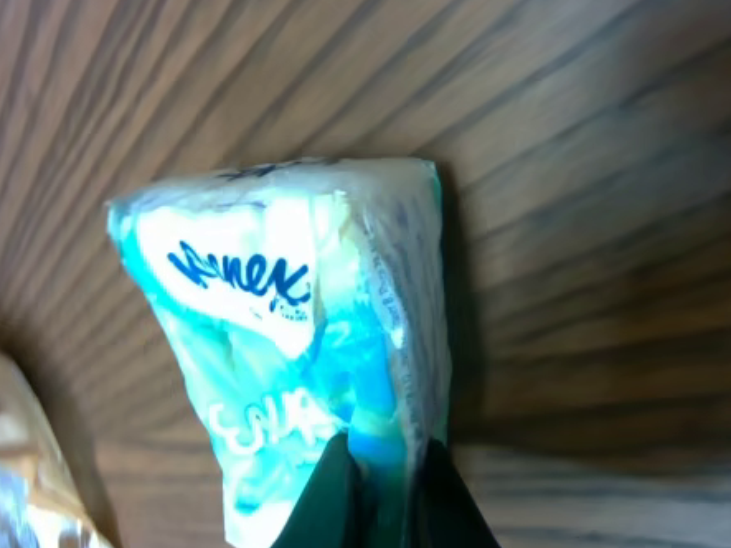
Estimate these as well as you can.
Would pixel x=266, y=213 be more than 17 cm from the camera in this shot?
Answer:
no
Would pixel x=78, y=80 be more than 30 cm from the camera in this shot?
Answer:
no
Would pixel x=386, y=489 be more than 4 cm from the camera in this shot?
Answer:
yes
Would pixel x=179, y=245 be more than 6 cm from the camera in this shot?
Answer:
yes
